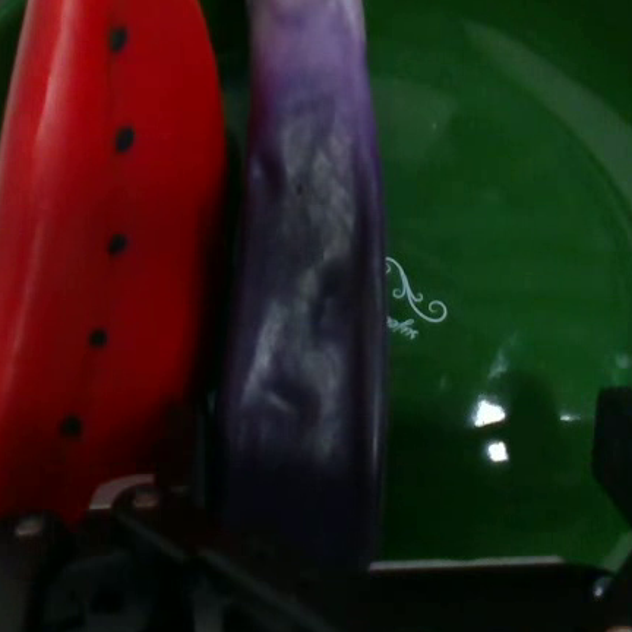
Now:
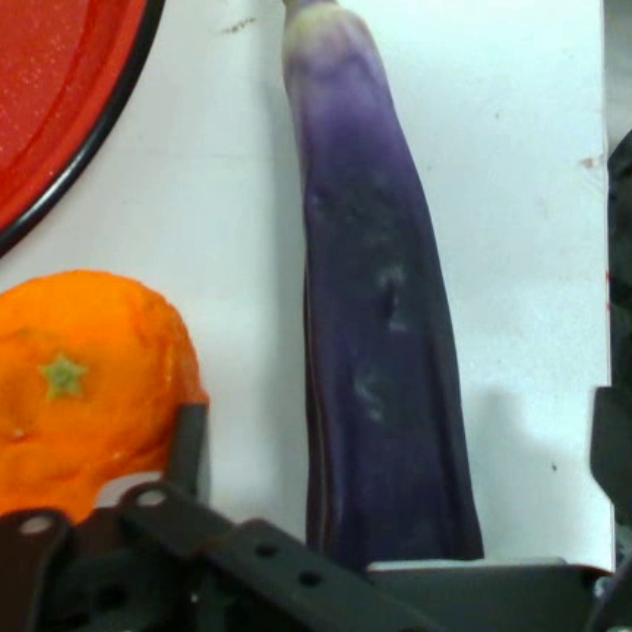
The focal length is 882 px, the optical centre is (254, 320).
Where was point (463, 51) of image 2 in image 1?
out of view
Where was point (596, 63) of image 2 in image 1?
out of view
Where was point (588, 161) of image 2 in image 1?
out of view
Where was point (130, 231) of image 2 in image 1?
out of view
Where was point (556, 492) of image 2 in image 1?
out of view
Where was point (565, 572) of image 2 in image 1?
on the gripper
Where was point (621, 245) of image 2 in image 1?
out of view
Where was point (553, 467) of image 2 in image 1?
out of view
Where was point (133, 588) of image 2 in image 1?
moved
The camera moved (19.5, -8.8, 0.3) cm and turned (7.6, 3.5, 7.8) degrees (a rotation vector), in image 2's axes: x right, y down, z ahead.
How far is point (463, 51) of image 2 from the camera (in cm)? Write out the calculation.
In image 1: out of view, so can't triangulate
Depth ≈ 25.2 cm
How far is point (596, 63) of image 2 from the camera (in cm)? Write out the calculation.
In image 1: out of view, so can't triangulate
Depth ≈ 25.2 cm
